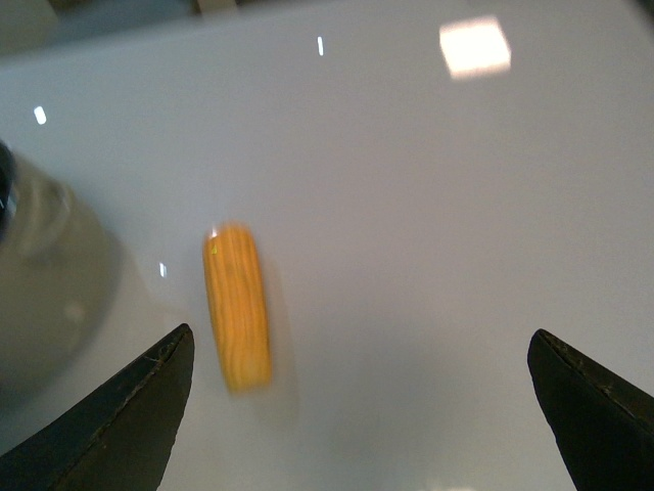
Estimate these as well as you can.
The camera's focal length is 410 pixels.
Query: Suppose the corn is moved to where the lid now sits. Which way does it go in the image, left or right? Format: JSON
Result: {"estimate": "left"}
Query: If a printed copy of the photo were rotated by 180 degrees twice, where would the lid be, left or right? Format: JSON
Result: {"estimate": "left"}
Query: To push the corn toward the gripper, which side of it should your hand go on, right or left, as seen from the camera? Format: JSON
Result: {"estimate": "left"}
